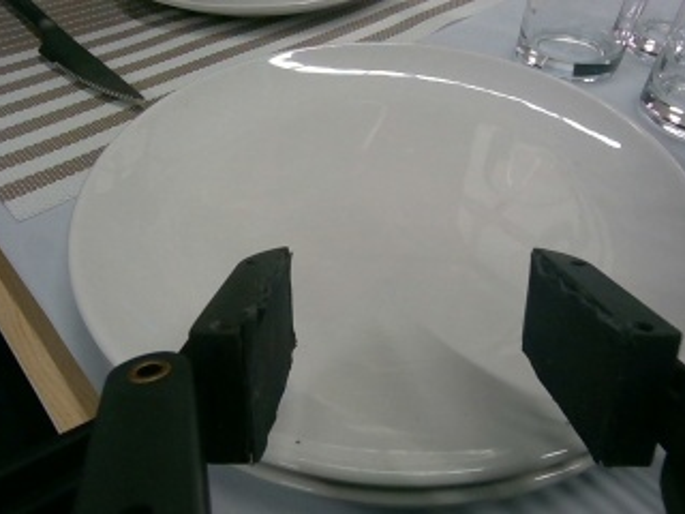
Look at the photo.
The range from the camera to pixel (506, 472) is 4 inches.
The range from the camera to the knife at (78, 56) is 10 inches.
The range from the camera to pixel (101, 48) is 11 inches.
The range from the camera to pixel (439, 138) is 8 inches.
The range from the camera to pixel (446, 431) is 5 inches.
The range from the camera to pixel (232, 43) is 11 inches.
